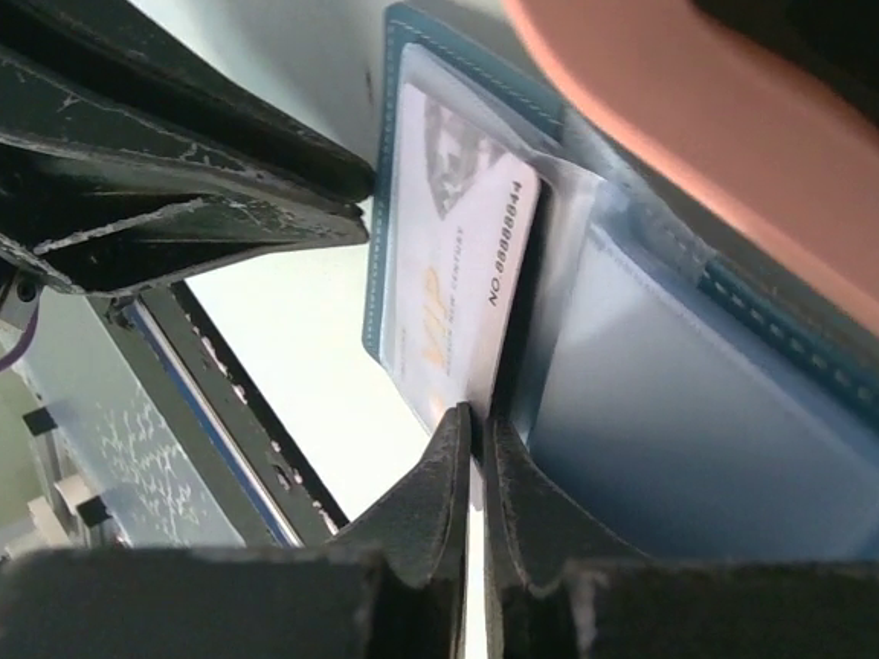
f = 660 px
(1) Tell me the along-axis distance from the gripper's tips to the pale VIP card. Answer in cm. Round it.
Solution: About 3 centimeters
